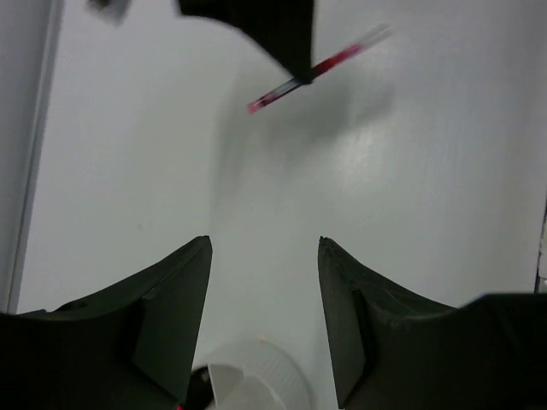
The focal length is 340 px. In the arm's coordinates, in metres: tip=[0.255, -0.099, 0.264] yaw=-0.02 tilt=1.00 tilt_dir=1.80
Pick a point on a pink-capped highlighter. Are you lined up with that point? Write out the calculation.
Pink-capped highlighter: at (379, 33)
Where the gripper would land, going straight down: (350, 237)
Gap right in the image ≈ 0.041 m
Gap up in the image ≈ 0.241 m
Image right, in the arm's axes = (cos(yaw), sin(yaw)) = (cos(-0.02), sin(-0.02)) = (1.000, -0.020)
Image up, in the arm's axes = (-sin(yaw), cos(yaw)) = (0.020, 1.000)
Move = gap right × image right + gap up × image up = 0.041 × (1.000, -0.020) + 0.241 × (0.020, 1.000) = (0.046, 0.240) m
Goal = tip + move = (0.255, -0.099) + (0.046, 0.240) = (0.301, 0.141) m
Distance to move = √(0.046² + 0.240²) = 0.244 m
Lined up (within 0.02 m)? 0.244 ≥ 0.02, so no
